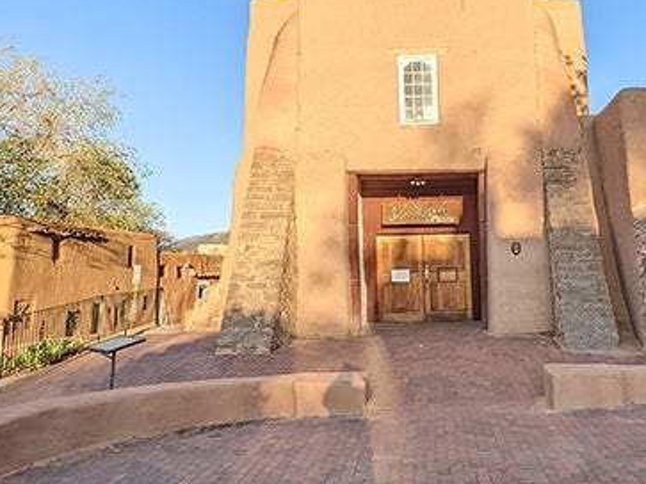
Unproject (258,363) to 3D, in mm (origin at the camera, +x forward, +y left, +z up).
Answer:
(12296, 955, -1926)

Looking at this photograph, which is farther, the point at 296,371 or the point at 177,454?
the point at 296,371

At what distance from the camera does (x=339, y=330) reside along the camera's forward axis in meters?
14.7

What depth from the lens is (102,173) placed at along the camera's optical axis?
28.4 metres

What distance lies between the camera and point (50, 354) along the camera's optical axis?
15959 millimetres

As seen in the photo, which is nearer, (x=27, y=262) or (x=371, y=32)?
(x=371, y=32)

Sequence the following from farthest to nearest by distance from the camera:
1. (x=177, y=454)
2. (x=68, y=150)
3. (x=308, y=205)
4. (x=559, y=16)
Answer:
(x=68, y=150), (x=559, y=16), (x=308, y=205), (x=177, y=454)

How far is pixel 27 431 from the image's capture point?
7.40 m

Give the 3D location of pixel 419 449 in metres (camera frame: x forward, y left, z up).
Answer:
(7.18, -1.00, -2.00)

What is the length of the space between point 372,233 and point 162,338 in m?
5.19

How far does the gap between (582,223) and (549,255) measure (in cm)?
99

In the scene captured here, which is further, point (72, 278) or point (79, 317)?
point (72, 278)

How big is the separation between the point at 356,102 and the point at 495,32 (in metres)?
3.49

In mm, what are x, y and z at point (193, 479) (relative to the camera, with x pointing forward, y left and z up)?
(6731, 1049, -1996)

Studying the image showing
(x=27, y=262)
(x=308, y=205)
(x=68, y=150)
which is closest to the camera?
(x=308, y=205)

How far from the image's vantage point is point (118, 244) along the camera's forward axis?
26202mm

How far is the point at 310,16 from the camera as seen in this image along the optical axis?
15128 millimetres

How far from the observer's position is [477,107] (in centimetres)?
1447

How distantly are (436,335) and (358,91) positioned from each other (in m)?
5.45

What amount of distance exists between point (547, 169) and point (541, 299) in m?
2.72

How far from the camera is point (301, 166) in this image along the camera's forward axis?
14904 millimetres

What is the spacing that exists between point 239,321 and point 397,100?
18.2 feet

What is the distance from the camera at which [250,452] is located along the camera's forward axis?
24.7 ft
